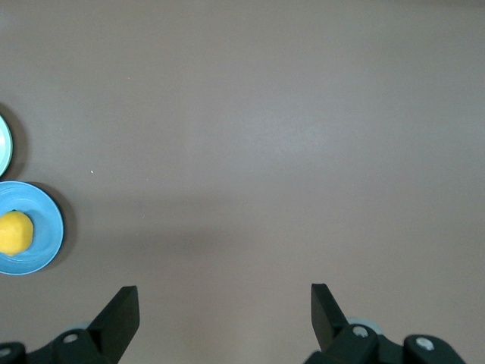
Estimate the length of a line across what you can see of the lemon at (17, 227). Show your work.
Physical span ≈ 8.5 cm
Edges: (17, 211), (17, 253)
Span in the image = 253 - 211 = 42 px
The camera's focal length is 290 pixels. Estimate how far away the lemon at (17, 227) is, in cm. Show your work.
Depth = focal length · physical span / span in the image = 290 · 8.5 / 42 = 58.7 cm
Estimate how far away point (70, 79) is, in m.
0.61
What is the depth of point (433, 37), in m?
0.61
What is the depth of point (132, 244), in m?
0.64
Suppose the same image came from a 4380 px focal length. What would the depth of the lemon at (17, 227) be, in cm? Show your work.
Depth = focal length · physical span / span in the image = 4380 · 8.5 / 42 = 886.4 cm
